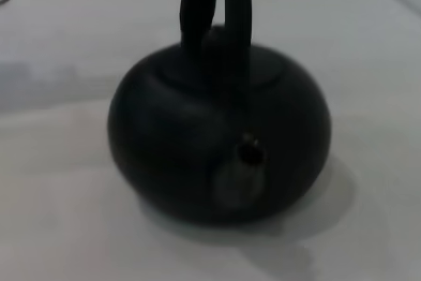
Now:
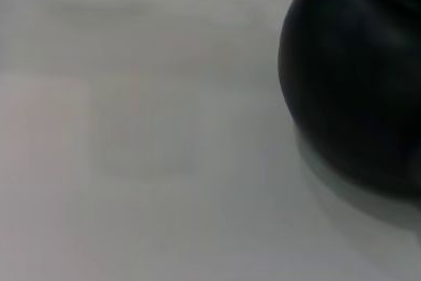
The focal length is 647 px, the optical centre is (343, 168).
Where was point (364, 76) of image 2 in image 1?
[170, 139]
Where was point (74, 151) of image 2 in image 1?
out of view
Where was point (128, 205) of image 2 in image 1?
[4, 277]
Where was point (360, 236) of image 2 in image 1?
[197, 260]
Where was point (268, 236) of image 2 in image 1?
[123, 275]
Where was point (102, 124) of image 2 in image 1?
out of view
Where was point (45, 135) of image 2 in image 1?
out of view
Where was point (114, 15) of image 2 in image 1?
out of view
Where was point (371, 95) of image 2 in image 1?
[177, 151]
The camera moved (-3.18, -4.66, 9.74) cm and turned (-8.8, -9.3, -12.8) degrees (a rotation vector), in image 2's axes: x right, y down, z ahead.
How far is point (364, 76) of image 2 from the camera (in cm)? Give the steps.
In image 1: (170, 139)
Lens distortion: small
Corrected for the turn = (170, 139) rotated by (8.8, 9.3, 12.8) degrees = (297, 15)
Shift in x = 297 - 364 = -67 px
Pixels from centre = 297 - 343 = -46 px
Depth = (focal length × move right - pixels from centre × move ahead) / shift = (647 × (-3.18) - (-46) × 9.74) / (-67) = (-2057.46 - (-448.04)) / (-67) = -1609.42 / (-67) = 24.0 cm
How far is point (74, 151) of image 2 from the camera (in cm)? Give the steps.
In image 1: out of view, so can't triangulate
Depth ≈ 28.4 cm
